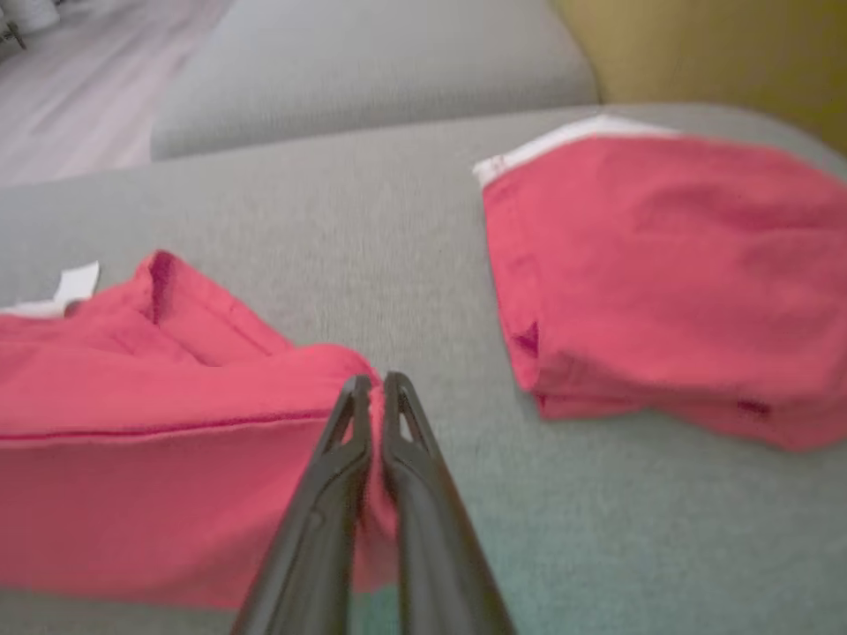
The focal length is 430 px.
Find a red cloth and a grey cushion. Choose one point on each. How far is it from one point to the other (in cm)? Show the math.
Red cloth: pixel (706, 301), depth ≈ 16.2 cm
Grey cushion: pixel (310, 67), depth ≈ 50.2 cm
Offset in the image plane ≈ 37.1 cm
Depth offset = 50.2 − 16.2 = 34.0 cm
Total distance = √(offset in the image plane² + depth offset²) = √(37.1² + 34.0²) = 50.3 cm
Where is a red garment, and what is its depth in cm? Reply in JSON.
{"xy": [66, 455], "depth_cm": 13.1}
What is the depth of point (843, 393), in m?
0.14
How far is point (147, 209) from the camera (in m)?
0.31
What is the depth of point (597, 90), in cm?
48.1
